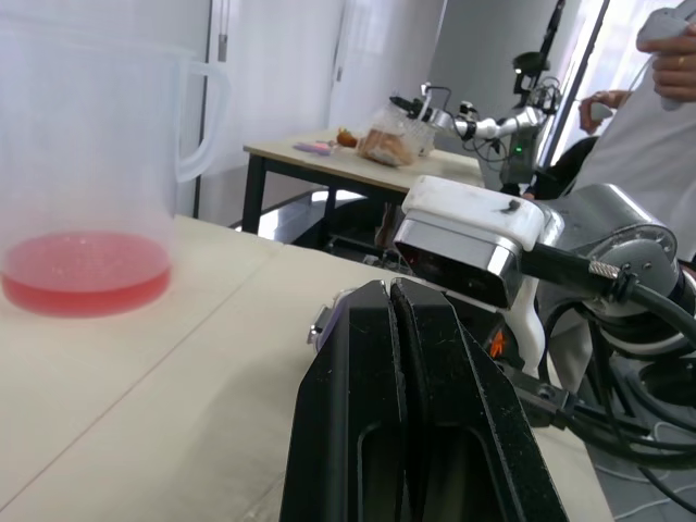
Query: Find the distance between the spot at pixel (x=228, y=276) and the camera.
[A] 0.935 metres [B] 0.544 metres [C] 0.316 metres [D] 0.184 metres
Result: [B] 0.544 metres
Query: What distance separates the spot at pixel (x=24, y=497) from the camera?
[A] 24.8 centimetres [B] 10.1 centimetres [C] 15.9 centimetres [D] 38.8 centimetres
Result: [A] 24.8 centimetres
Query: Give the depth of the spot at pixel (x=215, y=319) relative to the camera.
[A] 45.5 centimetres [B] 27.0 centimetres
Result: [A] 45.5 centimetres
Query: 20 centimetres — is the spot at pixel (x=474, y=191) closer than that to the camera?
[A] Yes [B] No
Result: [A] Yes
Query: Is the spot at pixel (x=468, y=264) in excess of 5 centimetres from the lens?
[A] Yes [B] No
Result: [A] Yes
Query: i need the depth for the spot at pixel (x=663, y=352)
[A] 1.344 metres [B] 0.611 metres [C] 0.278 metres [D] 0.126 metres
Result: [C] 0.278 metres
